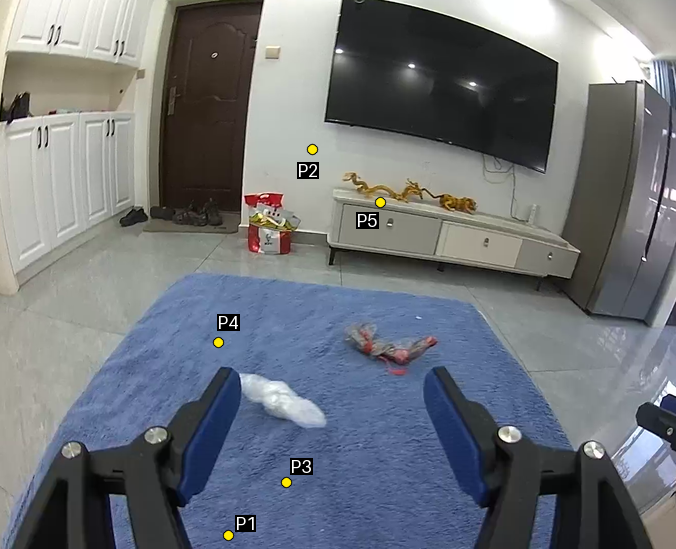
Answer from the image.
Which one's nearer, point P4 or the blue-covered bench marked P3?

blue-covered bench marked P3

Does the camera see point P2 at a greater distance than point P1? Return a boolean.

true

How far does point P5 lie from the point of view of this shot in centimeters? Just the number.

176

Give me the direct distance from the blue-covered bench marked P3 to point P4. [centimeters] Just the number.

22

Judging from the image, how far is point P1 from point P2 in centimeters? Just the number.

195

